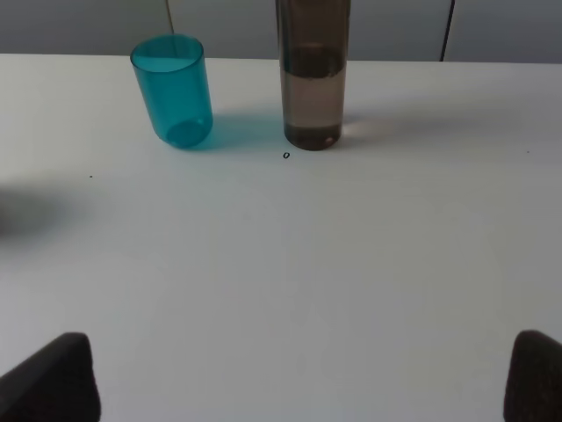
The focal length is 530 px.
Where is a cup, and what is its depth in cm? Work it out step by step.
Location: (169, 61)
Endpoints: (161, 36), (196, 143)
Span in pixels = sqrt((196 - 161)**2 + (143 - 36)**2) = 113 px
Actual span ~ 10.9 cm
Depth = focal length * actual span / span in pixels = 530 * 10.9 / 113 = 51.1 cm
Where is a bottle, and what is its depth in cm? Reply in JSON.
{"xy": [313, 26], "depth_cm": 44.1}
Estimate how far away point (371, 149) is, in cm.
54.5
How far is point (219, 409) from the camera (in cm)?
36.0
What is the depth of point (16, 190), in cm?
52.2
